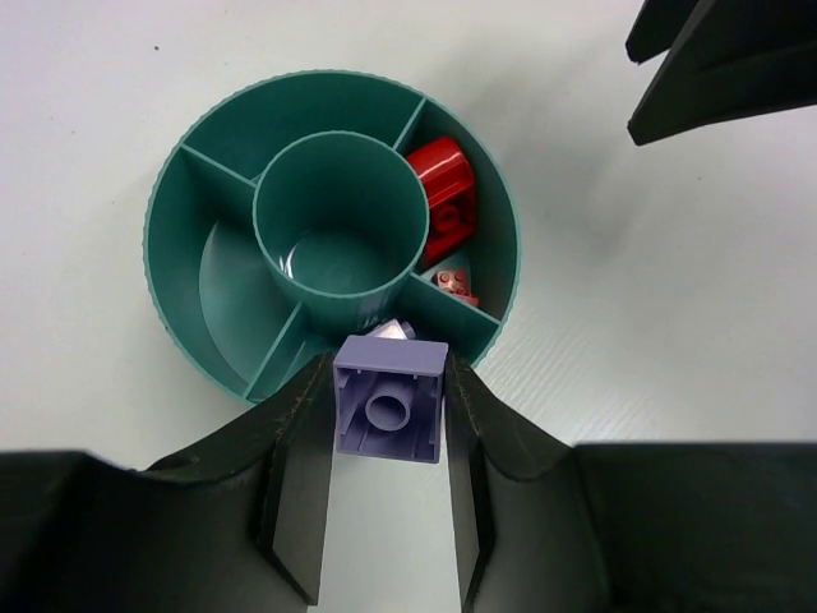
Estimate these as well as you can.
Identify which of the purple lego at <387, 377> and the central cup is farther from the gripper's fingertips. the central cup
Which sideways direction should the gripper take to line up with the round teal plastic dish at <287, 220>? left
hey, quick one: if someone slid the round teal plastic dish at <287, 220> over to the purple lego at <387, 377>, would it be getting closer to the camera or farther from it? closer
